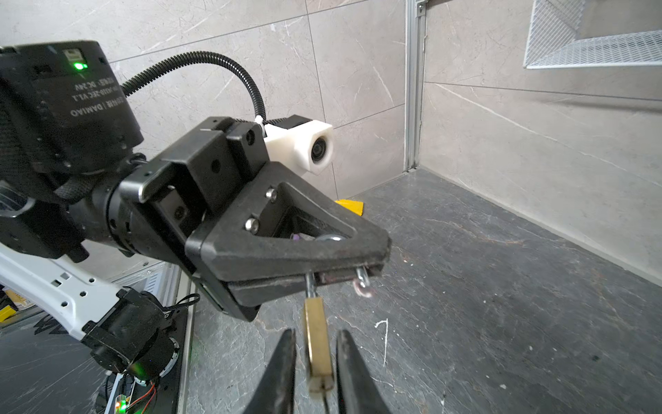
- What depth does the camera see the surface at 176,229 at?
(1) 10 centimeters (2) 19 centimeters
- 1
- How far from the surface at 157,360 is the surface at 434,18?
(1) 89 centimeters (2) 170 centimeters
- 1
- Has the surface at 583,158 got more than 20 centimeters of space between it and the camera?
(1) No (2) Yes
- 2
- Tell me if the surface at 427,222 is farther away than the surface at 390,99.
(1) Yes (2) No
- 2
